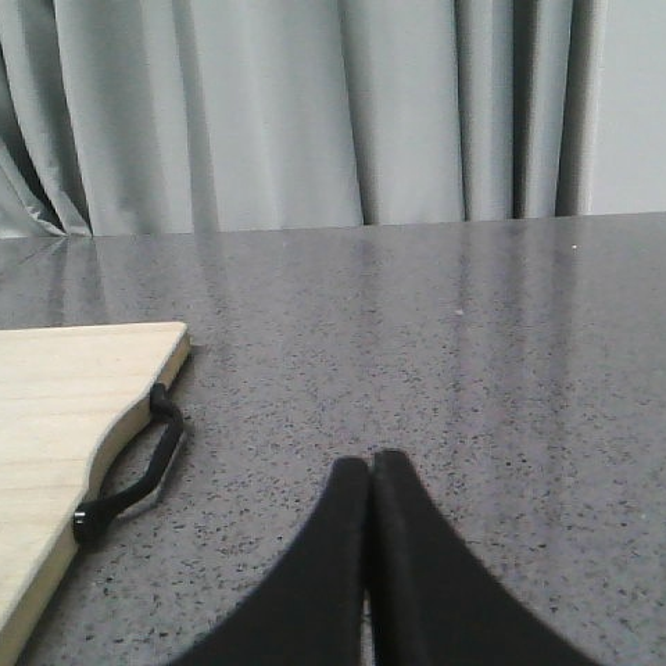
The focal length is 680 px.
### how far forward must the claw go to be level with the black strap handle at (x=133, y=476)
159mm.

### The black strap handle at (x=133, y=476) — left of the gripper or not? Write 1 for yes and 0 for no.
1

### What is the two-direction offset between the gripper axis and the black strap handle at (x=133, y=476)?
Left 105mm and down 99mm.

